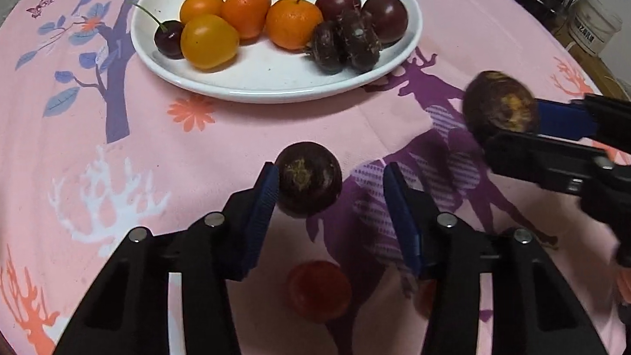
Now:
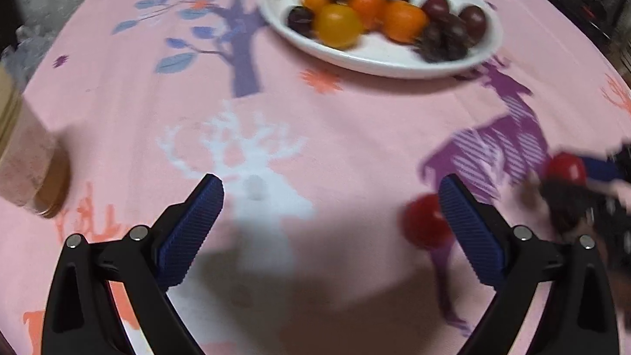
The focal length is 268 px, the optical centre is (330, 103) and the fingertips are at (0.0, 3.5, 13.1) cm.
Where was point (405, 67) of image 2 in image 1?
[278, 93]
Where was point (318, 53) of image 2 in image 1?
[176, 83]
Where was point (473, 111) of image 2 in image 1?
[383, 133]
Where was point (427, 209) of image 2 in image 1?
[318, 277]
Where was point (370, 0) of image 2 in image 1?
[250, 2]
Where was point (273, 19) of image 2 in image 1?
[135, 42]
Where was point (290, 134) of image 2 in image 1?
[156, 186]
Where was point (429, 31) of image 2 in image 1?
[320, 34]
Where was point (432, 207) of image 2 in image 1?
[323, 273]
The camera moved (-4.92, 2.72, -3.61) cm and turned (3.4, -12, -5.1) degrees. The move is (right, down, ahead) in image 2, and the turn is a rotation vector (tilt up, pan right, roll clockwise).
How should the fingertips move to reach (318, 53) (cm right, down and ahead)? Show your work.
Match in image 1: (176, 83)
Lens distortion: too large to triangulate
Depth: about 19.2 cm
Right of the camera = (x - centre x) * depth / focal length = (318 - 330) * 19.2 / 268 = -0.9 cm
Down from the camera = (y - centre y) * depth / focal length = (53 - 103) * 19.2 / 268 = -3.6 cm
Offset = (right, down, depth) - fingertips = (-0.9, -3.6, 19.2) - (0.0, 3.5, 13.1) = (-0.9, -7.1, 6.1) cm
Would the fingertips close on that exact spot? no
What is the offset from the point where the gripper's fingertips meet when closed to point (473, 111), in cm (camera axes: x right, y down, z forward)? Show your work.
Match in image 1: (383, 133)
Lens distortion: large, but it has little effect on this depth
With the camera's turn undone = (383, 133) rotated by (-3.4, 12, 5.1) degrees = (442, 159)
Shift in y = 159 - 111 = 48 px
Pixels from centre = 159 - 103 = 56 px
Depth = (focal length * move down - pixels from centre * move ahead) / shift = (268 * 2.72 - 56 * (-3.61)) / 48 = (728.96 - (-202.16)) / 48 = 931.12 / 48 = 19.4 cm
Right of the camera: about 11.6 cm
Down from the camera: about 0.7 cm
Offset = (right, down, depth) - fingertips = (11.6, 0.7, 19.4) - (0.0, 3.5, 13.1) = (11.6, -2.8, 6.3) cm
Would the fingertips close on that exact spot? no
